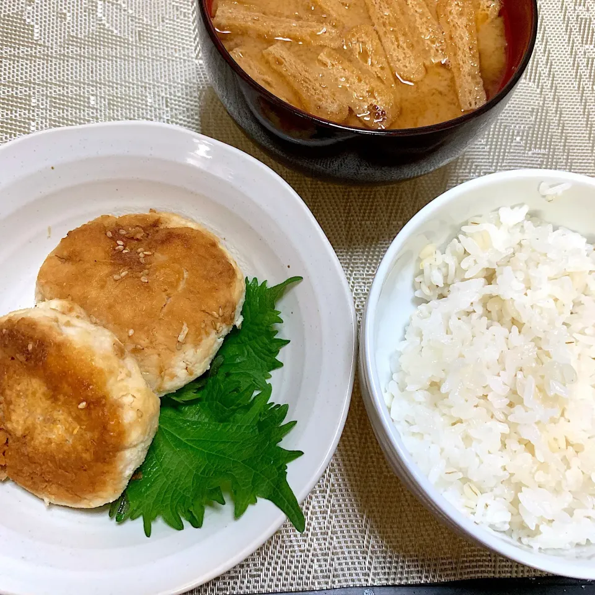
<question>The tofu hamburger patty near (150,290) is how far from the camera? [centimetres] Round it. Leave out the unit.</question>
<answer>29</answer>
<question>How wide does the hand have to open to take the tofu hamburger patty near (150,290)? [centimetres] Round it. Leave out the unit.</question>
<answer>7</answer>
